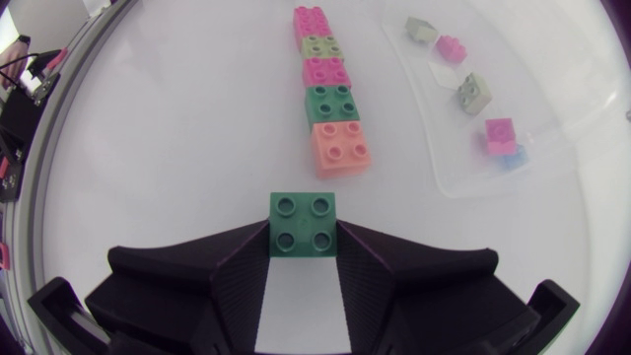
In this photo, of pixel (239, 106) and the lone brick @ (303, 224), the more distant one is pixel (239, 106).
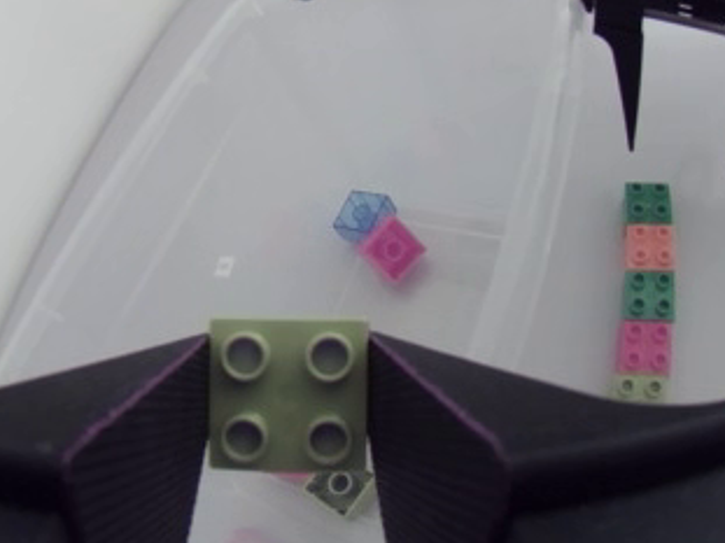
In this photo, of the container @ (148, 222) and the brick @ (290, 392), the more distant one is the container.
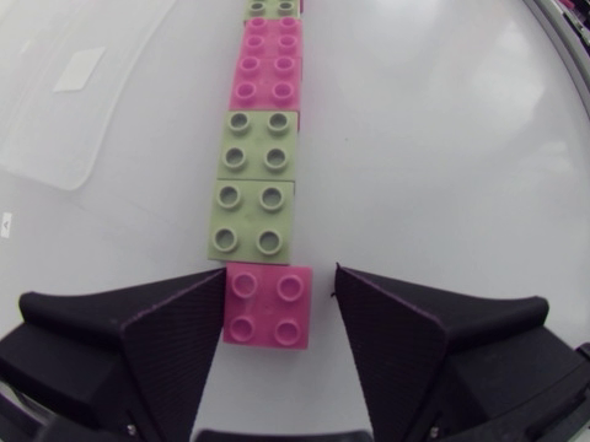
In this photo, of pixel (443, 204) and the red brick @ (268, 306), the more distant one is pixel (443, 204).
